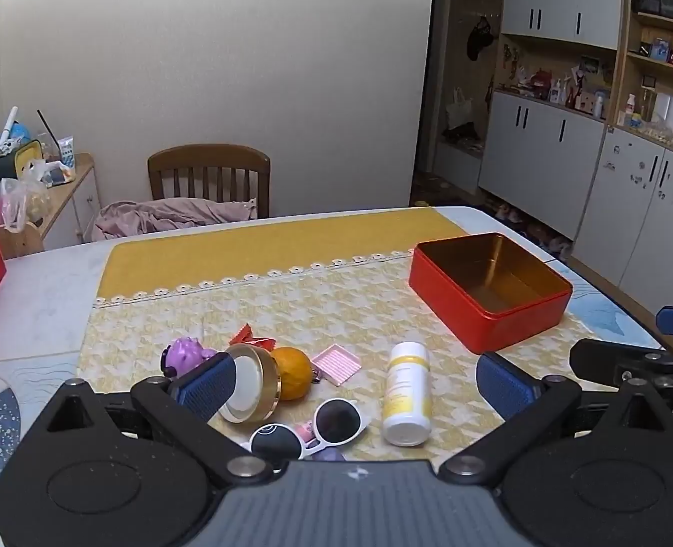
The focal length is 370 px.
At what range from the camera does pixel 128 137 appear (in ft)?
3.574

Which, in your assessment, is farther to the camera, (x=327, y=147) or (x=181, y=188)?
(x=327, y=147)

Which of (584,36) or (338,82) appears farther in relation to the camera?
(584,36)

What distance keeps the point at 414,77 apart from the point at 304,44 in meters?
0.484

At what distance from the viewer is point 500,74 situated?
2.370 m

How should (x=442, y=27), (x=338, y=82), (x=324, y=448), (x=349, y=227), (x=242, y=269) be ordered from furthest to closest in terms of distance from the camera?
(x=442, y=27)
(x=338, y=82)
(x=349, y=227)
(x=242, y=269)
(x=324, y=448)

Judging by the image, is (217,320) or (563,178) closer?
(217,320)

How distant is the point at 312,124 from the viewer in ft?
4.368

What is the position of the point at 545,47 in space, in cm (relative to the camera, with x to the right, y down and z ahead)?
(153.3, -168.3, 209.0)

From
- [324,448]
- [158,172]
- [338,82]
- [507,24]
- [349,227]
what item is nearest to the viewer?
[324,448]

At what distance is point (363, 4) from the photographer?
3.734 ft

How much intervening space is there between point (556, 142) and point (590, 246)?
0.706 m

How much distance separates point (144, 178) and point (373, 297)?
105.5 cm

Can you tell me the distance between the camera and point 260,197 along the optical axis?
117.4 cm

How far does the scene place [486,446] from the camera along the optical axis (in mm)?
64

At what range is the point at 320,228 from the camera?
0.706 meters

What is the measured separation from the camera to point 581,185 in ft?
6.279

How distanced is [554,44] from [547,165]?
0.912 metres

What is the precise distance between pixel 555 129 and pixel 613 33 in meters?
0.790

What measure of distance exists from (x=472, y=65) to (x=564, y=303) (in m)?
3.194

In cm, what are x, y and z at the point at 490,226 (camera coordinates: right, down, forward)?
(33.9, -10.4, 77.6)

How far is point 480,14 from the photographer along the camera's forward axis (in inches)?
101.66

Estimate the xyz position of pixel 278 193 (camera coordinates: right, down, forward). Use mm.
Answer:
(-227, -309, 1422)
